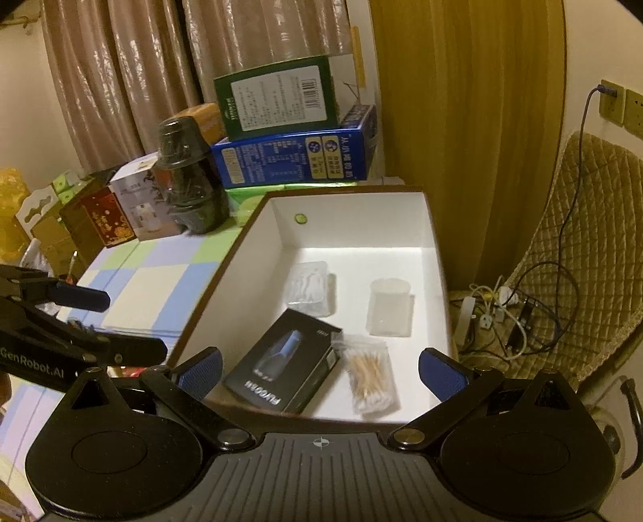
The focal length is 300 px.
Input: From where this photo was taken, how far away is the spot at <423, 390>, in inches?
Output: 12in
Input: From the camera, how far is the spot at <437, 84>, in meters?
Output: 0.52m
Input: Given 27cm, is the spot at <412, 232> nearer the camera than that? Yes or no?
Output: no
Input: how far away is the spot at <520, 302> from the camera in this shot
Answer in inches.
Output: 27in
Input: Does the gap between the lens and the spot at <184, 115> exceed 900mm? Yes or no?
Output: no
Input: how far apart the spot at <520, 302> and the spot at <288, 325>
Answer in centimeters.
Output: 67cm
